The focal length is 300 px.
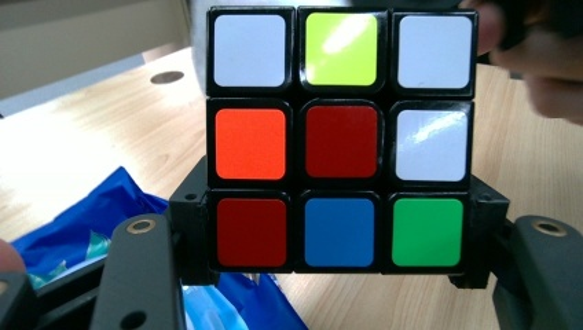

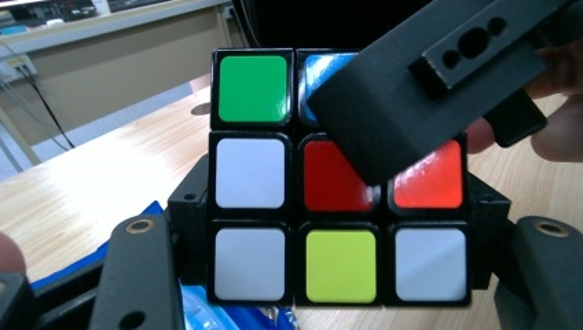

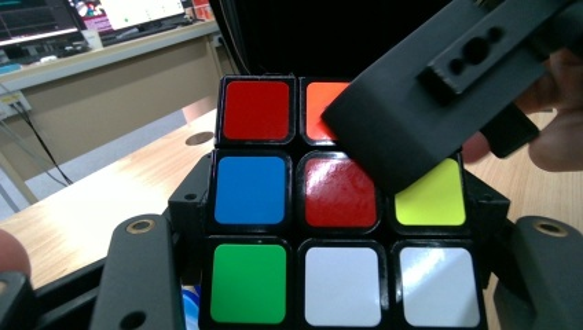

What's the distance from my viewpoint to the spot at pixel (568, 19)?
2.5 inches

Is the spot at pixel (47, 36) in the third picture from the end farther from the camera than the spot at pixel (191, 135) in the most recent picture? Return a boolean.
true

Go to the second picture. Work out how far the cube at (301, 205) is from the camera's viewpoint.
2.8 inches

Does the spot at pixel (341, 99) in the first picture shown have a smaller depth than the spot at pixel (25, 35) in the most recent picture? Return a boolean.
true

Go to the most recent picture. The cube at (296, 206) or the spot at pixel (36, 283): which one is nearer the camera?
the cube at (296, 206)

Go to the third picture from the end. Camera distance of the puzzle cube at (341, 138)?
2.8 inches

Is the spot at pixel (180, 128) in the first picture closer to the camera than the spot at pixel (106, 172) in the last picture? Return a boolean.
true

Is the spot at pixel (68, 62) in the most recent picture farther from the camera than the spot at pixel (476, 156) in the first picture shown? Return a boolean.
true

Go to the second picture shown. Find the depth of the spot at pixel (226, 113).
2.8 inches

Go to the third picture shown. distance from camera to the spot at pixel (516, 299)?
2.5 inches

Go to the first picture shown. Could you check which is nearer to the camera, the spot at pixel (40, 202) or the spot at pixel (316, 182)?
the spot at pixel (316, 182)

